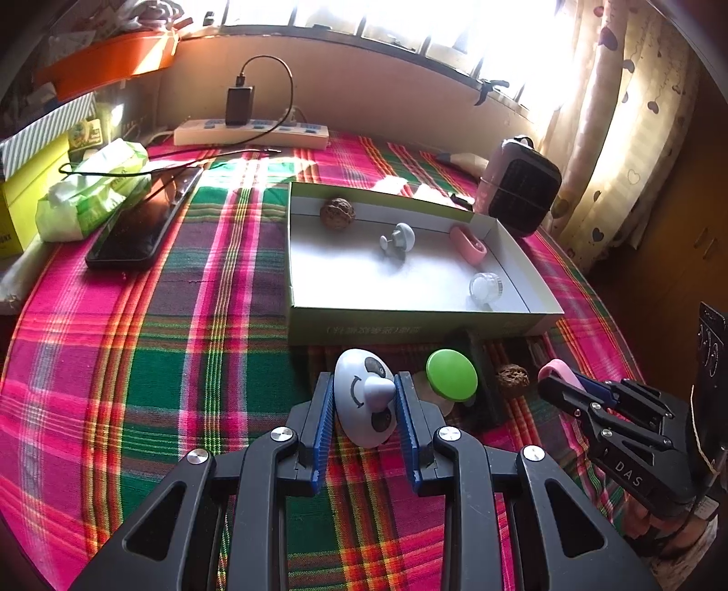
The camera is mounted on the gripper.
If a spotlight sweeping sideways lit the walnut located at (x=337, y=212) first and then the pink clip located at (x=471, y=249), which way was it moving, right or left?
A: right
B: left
A
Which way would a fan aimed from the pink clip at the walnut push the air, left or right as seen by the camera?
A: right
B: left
B
